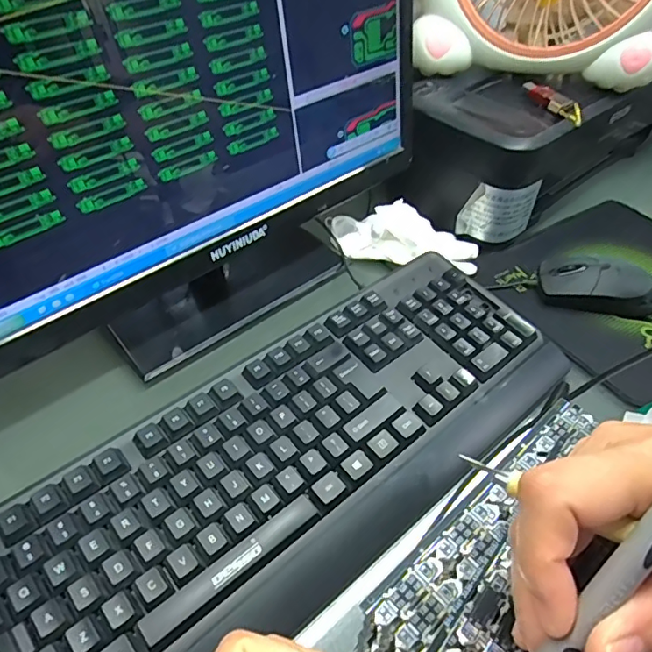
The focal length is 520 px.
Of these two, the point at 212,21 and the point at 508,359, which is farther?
the point at 508,359

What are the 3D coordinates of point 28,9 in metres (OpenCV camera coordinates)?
(-0.160, -0.170, 0.280)

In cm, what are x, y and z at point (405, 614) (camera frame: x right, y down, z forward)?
(3.2, 11.6, 20.9)

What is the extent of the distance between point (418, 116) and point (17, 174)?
372 mm

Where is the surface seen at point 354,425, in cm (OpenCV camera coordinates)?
(2.0, 6.9, 35.8)

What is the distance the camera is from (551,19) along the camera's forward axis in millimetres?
520

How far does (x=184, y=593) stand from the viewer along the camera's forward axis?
0.928 feet

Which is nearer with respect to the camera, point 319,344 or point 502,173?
point 319,344

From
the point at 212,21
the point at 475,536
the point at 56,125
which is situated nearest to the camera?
the point at 475,536

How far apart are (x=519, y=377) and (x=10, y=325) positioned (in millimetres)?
368

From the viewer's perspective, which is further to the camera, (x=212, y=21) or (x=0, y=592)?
(x=212, y=21)

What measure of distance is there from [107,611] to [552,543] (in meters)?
0.233

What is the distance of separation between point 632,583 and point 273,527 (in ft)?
0.660

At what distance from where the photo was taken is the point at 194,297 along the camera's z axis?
507 millimetres

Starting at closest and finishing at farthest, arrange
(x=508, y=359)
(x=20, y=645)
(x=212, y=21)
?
(x=20, y=645) < (x=212, y=21) < (x=508, y=359)

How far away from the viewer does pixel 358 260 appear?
1.760ft

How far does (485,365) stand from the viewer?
0.401 metres

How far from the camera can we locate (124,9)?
1.014 feet

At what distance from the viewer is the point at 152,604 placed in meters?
0.278

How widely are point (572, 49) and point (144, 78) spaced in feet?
1.396

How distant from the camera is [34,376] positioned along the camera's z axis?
42.9cm

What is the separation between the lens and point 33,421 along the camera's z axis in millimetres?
409

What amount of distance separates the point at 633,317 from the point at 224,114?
402 millimetres
